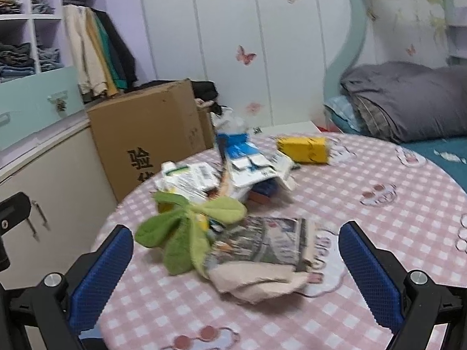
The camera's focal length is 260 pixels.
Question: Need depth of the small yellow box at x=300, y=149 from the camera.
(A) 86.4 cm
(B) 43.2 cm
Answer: (B)

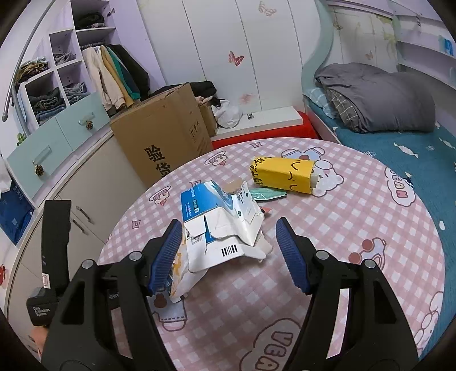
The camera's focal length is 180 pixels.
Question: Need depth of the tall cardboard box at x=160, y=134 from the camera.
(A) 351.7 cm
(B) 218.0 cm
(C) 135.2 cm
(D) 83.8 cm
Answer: (D)

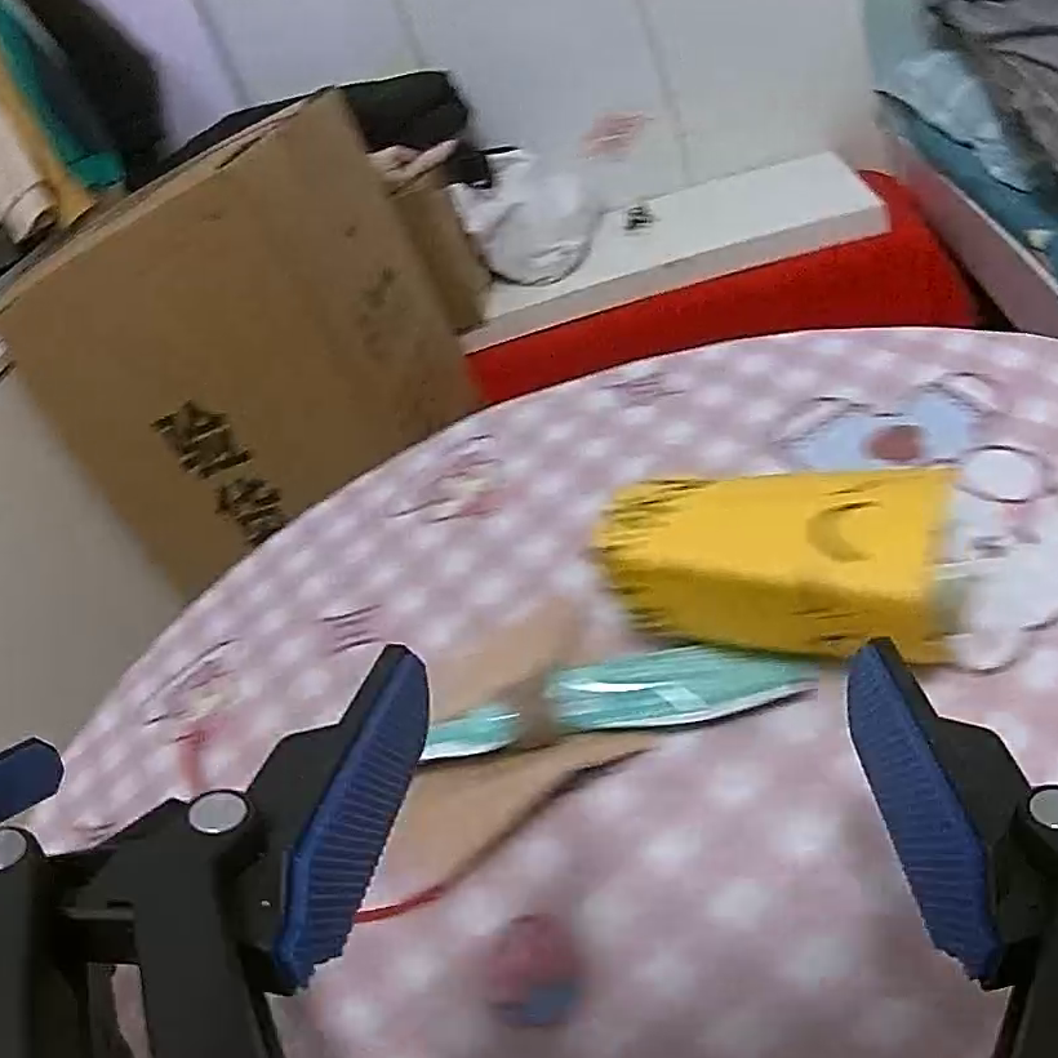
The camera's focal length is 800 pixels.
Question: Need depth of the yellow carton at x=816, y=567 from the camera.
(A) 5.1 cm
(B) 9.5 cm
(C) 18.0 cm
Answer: (C)

